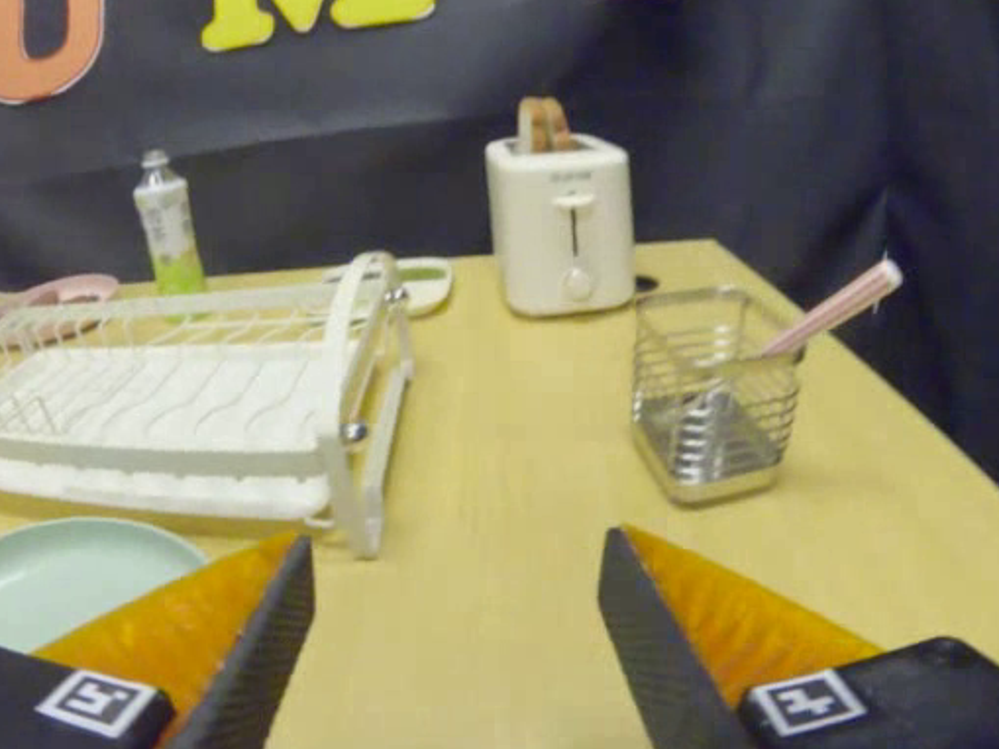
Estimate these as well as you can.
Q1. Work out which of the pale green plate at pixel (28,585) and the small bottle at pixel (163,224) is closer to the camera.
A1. Looks like the pale green plate.

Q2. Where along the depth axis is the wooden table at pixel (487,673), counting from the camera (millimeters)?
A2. Around 210 mm.

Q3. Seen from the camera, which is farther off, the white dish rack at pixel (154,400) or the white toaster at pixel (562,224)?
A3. The white toaster.

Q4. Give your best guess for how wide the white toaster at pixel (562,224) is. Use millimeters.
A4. Best guess: 126 mm.

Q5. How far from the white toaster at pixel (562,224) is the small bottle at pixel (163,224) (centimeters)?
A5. Roughly 41.4 cm.

